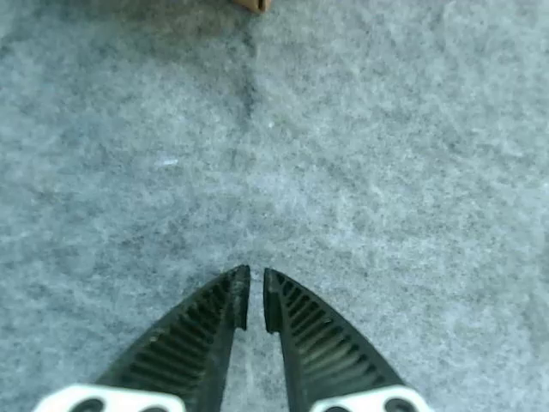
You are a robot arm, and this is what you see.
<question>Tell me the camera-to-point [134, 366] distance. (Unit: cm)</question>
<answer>8.3 cm</answer>
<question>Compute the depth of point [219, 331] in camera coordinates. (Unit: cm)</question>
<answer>9.6 cm</answer>
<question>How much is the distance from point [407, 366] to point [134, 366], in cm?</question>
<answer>9.4 cm</answer>
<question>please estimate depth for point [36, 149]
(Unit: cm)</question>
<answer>13.1 cm</answer>
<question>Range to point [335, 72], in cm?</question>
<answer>14.4 cm</answer>
